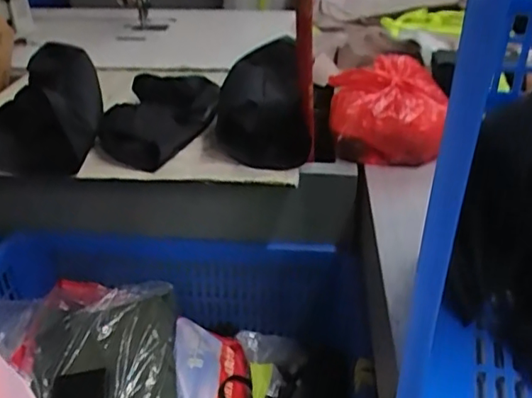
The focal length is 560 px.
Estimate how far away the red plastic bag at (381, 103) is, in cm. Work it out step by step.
Opposite edges: (330, 107), (447, 107)
Actual span ≈ 19.4 cm
Span in the image = 447 − 330 = 117 px
Depth = focal length × actual span / span in the image = 560 × 19.4 / 117 = 92.9 cm
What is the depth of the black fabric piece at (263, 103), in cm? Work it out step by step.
Opposite edges: (281, 37), (281, 170)
Actual span ≈ 21.0 cm
Span in the image = 170 − 37 = 133 px
Depth = focal length × actual span / span in the image = 560 × 21.0 / 133 = 88.4 cm
